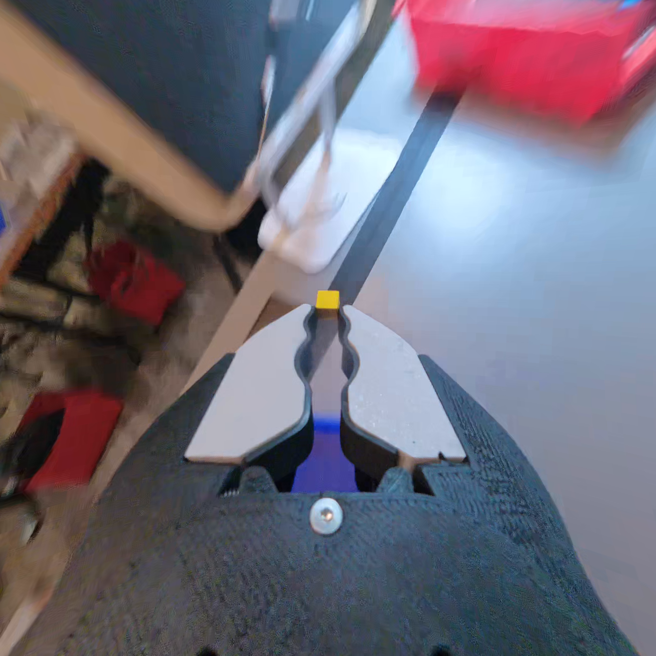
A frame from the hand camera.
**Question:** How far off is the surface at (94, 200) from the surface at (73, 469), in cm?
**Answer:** 129.5 cm

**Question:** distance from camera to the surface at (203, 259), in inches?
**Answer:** 64.7 in

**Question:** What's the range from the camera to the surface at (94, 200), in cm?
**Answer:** 114.7 cm

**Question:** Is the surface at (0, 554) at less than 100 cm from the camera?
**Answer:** nope

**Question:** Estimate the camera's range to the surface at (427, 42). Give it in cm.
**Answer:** 38.6 cm

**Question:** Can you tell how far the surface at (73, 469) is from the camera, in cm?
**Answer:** 137.4 cm

